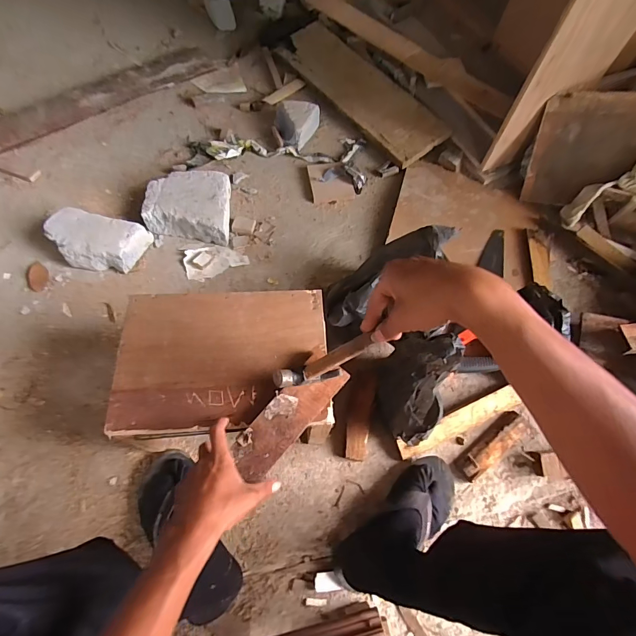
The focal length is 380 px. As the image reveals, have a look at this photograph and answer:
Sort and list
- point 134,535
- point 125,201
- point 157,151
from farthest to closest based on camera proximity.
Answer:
point 157,151 > point 125,201 > point 134,535

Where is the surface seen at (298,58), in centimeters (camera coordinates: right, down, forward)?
(-6.3, -85.5, 125.3)

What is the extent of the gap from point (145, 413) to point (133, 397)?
31 mm

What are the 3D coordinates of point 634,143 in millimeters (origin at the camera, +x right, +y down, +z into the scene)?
(744, -410, 893)

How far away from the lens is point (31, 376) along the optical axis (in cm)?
77.6

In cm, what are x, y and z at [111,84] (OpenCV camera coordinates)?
(-62.7, -71.0, 115.6)

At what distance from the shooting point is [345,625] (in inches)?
22.73

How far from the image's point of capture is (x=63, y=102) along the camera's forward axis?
1115 mm

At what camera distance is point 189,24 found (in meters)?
1.347

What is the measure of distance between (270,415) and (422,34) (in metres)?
1.496

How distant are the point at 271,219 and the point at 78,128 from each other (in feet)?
2.129

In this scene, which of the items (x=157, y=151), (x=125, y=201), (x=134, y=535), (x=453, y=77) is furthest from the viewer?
(x=453, y=77)

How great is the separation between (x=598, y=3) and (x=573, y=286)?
1.892 ft

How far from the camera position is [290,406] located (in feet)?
1.770

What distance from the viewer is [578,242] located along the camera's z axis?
97.2 centimetres

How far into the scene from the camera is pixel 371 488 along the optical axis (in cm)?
72.0

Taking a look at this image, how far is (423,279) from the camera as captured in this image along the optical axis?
331 mm

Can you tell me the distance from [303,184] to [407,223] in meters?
0.303

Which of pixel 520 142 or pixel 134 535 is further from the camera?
pixel 520 142

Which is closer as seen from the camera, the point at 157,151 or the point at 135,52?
the point at 157,151

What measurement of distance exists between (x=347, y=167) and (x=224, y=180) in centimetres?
32.8

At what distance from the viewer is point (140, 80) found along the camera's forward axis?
3.861 ft

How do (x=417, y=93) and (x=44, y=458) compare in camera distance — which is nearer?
(x=44, y=458)
